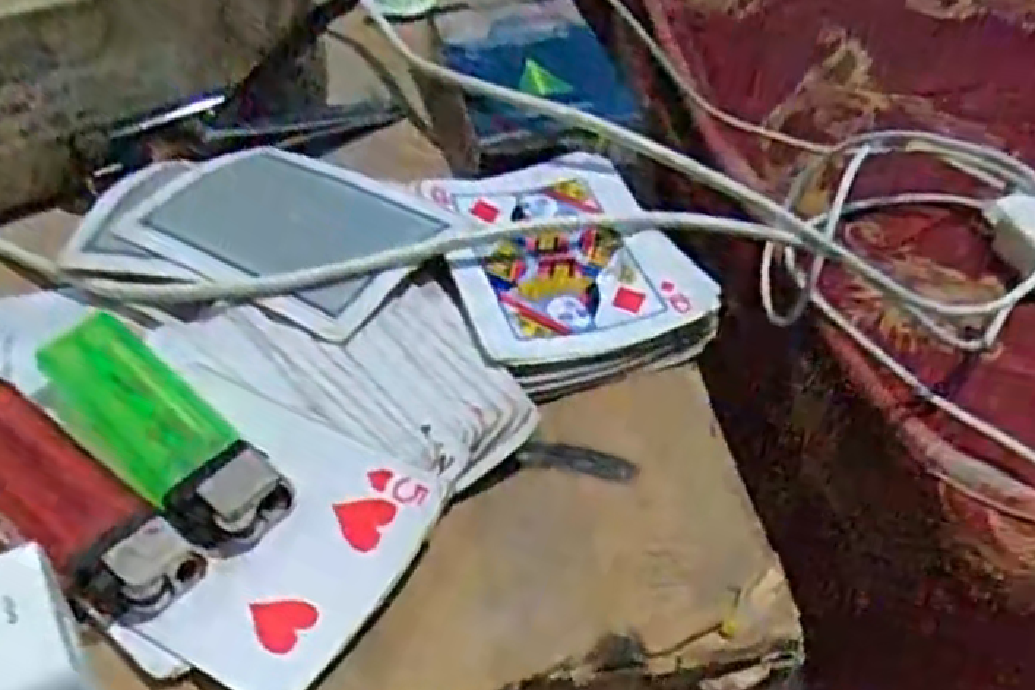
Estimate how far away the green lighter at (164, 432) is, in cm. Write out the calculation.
Opposite edges: (52, 339), (261, 538)
True size ≈ 6.8 cm
Size in the image = √((261 - 52)² + (538 - 339)²) = 289 px
Focal length ≈ 1050 px
Distance = focal length × true size / size in the image = 1050 × 6.8 / 289 = 24.7 cm
